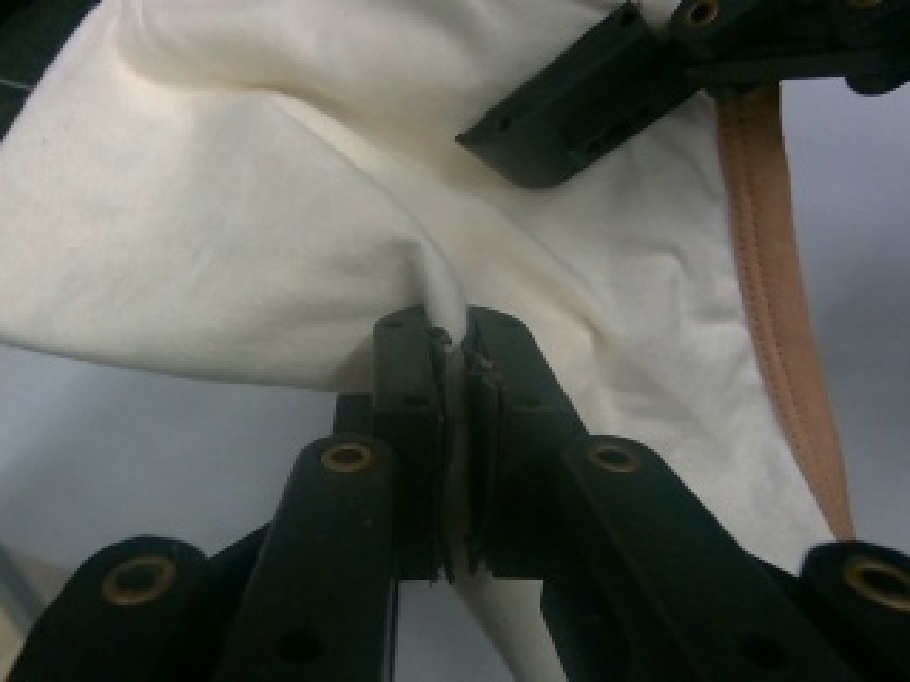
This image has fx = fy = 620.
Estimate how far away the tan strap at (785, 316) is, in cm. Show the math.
Physical span ~ 1.2 cm
Edge pixels: (750, 323), (808, 313)
Span in the image = sqrt((808 - 750)**2 + (323 - 313)**2) = 59 px
Depth = focal length * physical span / span in the image = 620 * 1.2 / 59 = 12.6 cm
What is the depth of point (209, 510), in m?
0.278
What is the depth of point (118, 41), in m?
0.124
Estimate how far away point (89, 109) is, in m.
0.119
